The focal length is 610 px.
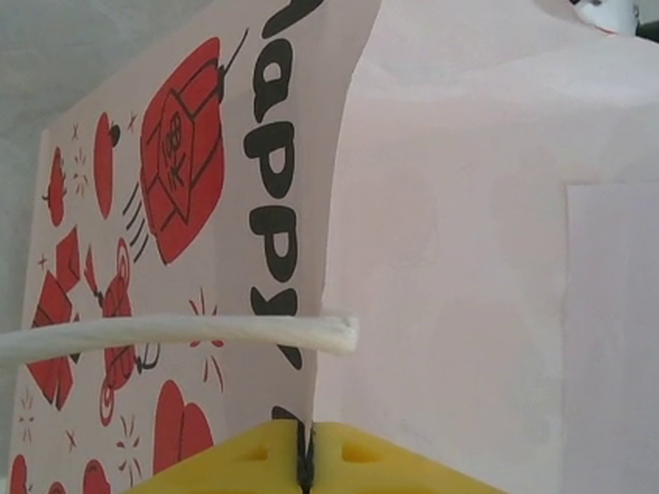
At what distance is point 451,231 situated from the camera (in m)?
0.161

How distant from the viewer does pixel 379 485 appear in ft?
0.235

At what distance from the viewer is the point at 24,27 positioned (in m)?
0.387

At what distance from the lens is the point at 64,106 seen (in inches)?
15.49

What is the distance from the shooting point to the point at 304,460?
0.077 metres

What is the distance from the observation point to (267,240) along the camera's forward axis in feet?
0.332

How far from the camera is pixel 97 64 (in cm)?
40.9

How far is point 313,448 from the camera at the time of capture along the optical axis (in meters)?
0.080

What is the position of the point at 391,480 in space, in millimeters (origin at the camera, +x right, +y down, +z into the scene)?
(7, 27, 72)

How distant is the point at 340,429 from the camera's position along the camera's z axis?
0.087 m

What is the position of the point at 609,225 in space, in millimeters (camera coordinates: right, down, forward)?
(75, -6, 167)
